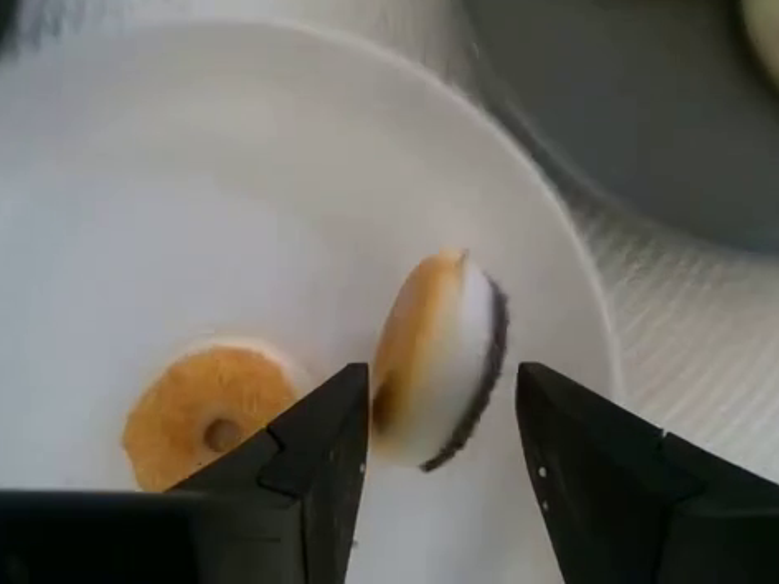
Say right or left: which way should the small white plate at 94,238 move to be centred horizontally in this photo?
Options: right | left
right

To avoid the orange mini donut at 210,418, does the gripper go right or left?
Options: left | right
right

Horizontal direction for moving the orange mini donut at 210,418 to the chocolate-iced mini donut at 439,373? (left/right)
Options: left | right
right

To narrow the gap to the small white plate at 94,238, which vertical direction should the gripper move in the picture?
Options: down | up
up

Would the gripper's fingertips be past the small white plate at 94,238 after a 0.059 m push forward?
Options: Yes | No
Yes

